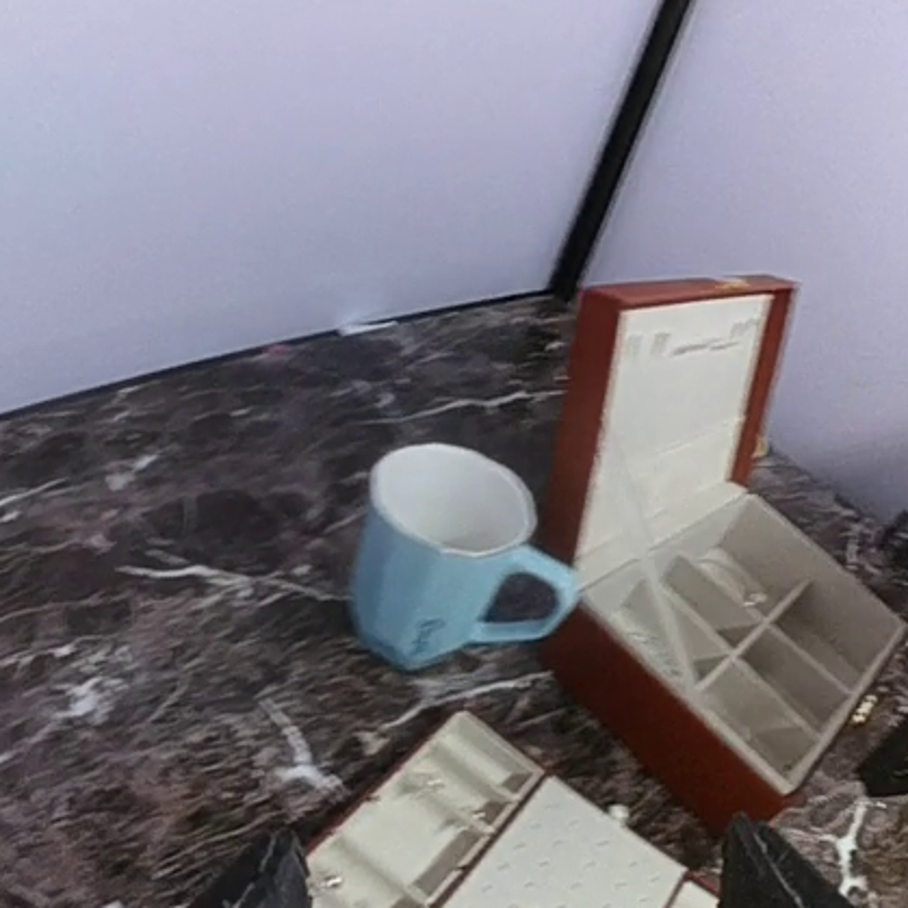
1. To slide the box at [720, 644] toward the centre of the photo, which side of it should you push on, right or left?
Right.
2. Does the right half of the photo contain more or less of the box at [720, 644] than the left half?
More.
